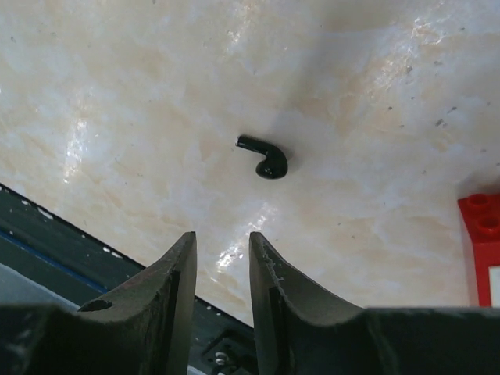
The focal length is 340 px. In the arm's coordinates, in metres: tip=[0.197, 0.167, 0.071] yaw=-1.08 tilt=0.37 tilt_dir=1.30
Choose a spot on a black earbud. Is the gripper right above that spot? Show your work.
Black earbud: at (272, 167)
Where the gripper would land: (252, 169)
Error right in the image ≈ 0.013 m
Error up in the image ≈ 0.009 m
Image right, in the arm's axes = (cos(yaw), sin(yaw)) = (cos(-1.08), sin(-1.08)) = (0.471, -0.882)
Image up, in the arm's axes = (-sin(yaw), cos(yaw)) = (0.882, 0.471)
Move = error right · image right + error up · image up = 0.013 · (0.471, -0.882) + 0.009 · (0.882, 0.471) = (0.014, -0.007) m
Target = tip + move = (0.197, 0.167) + (0.014, -0.007) = (0.211, 0.160) m
Distance to move = √(0.014² + (-0.007)²) = 0.016 m
Lined up (within 0.02 m)? 0.016 < 0.02, so yes
